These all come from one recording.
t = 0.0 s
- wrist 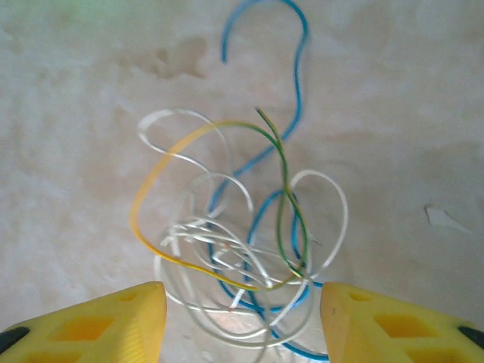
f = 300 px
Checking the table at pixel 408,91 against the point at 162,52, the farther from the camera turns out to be the point at 162,52.
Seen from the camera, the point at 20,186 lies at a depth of 243 mm.
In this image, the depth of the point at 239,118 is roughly 158 mm.
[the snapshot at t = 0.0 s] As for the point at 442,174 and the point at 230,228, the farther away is the point at 230,228.
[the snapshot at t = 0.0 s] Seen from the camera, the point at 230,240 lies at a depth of 146 mm.
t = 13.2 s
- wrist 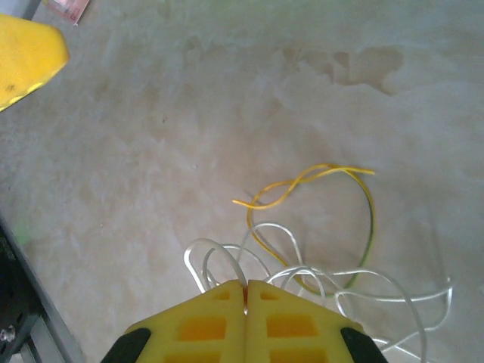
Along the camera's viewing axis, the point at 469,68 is 143 mm out.
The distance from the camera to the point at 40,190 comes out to 325 mm.
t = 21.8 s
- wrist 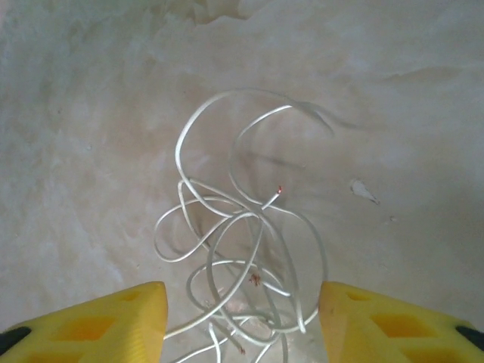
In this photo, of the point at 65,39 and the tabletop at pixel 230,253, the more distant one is the point at 65,39.
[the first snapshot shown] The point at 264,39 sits 157 mm from the camera.
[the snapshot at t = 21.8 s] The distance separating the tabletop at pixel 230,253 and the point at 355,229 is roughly 56 mm.
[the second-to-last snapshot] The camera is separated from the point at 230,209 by 195 mm.
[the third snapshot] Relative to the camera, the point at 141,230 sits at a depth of 168 mm.
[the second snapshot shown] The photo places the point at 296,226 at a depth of 170 mm.
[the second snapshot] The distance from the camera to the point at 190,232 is 207 mm.
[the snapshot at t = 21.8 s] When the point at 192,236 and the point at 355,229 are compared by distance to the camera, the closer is the point at 355,229.
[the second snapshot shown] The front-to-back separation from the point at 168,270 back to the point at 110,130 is 73 mm.
